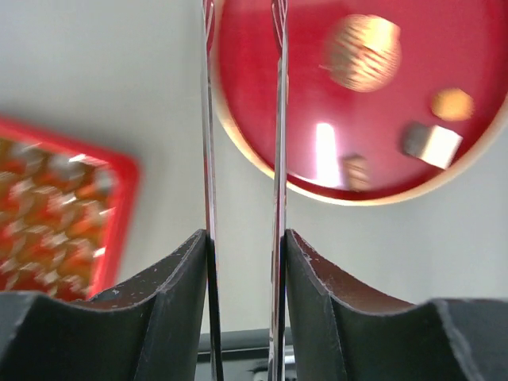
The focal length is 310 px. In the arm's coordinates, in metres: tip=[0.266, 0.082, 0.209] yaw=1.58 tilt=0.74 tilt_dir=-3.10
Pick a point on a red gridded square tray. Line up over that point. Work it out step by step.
Red gridded square tray: at (67, 190)
Where the gripper would land: (252, 187)
Error right in the image ≈ -0.193 m
Error up in the image ≈ -0.002 m
Image right, in the arm's axes = (cos(yaw), sin(yaw)) = (cos(1.58), sin(1.58)) = (-0.009, 1.000)
Image up, in the arm's axes = (-sin(yaw), cos(yaw)) = (-1.000, -0.009)
Move = error right × image right + error up × image up = -0.193 × (-0.009, 1.000) + (-0.002) × (-1.000, -0.009) = (0.004, -0.193) m
Target = tip + move = (0.266, 0.082) + (0.004, -0.193) = (0.270, -0.111) m
Length of the move = √(0.004² + (-0.193)²) = 0.193 m
Already lined up (within 0.02 m)? 0.193 ≥ 0.02, so no
